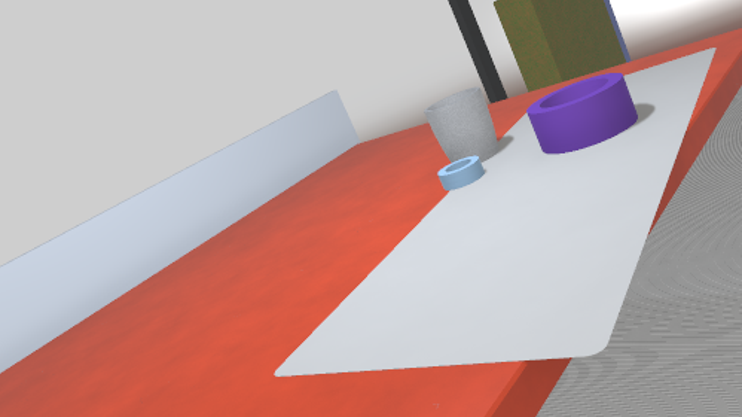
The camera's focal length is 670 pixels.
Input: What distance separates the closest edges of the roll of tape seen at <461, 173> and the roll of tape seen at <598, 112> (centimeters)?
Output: 6.8 cm
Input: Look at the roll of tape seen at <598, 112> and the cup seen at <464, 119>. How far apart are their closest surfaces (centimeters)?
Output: 6.4 cm
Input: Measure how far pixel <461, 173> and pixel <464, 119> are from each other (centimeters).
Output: 8.3 cm
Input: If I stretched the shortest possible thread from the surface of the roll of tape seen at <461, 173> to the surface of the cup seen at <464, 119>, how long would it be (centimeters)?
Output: 2.1 cm
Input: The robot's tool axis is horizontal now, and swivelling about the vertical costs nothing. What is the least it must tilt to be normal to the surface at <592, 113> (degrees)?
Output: 0 degrees
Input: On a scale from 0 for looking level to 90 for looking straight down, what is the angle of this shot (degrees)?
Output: 14 degrees
